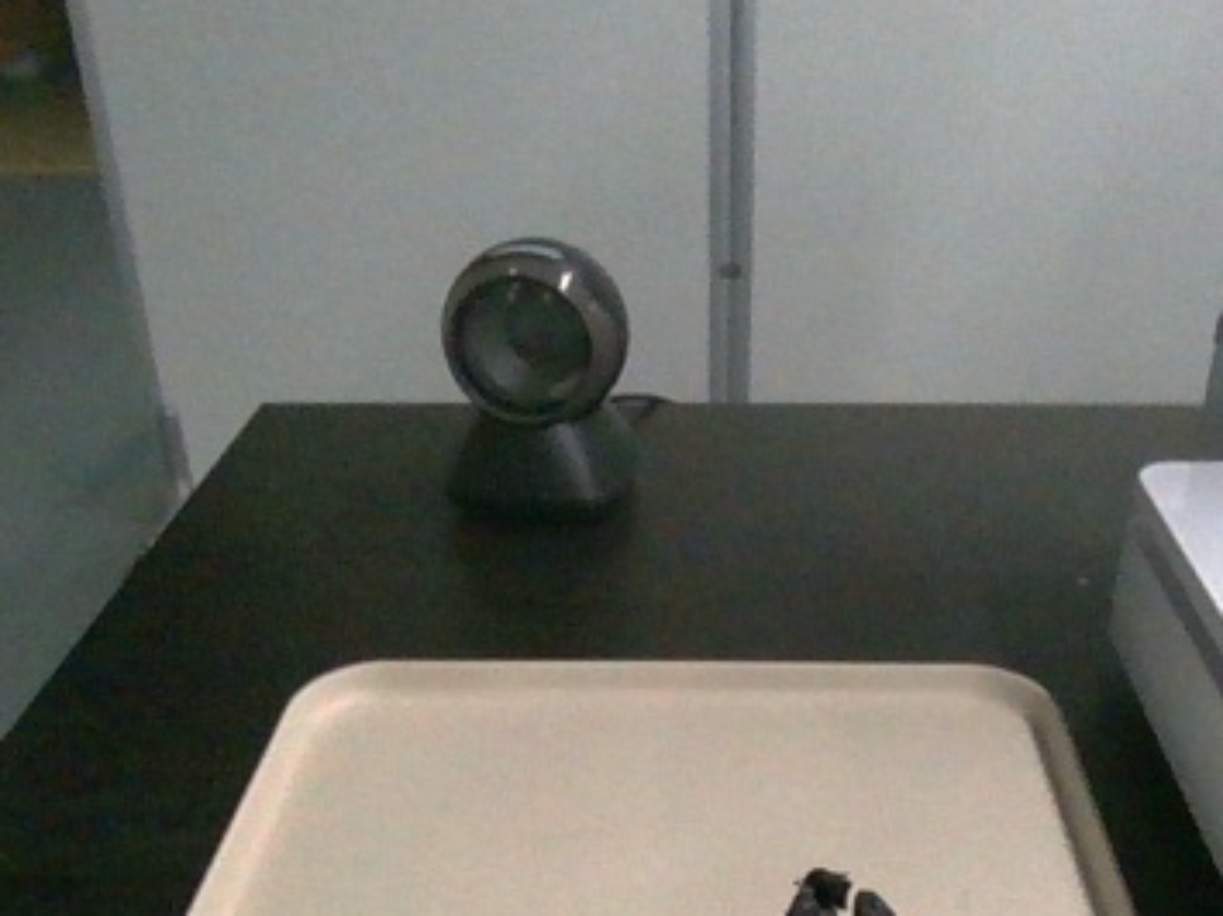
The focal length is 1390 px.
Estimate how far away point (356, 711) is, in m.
0.55
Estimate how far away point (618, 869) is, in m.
0.47
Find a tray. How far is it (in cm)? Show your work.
Position in the image: (504, 879)
Edges: (205, 880), (1122, 886)
Size in pixels = √((1122 − 205)² + (886 − 880)²) = 917 px
Actual size ≈ 29.7 cm
Distance = focal length × actual size / size in pixels = 1390 × 29.7 / 917 = 45.0 cm
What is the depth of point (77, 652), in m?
0.59
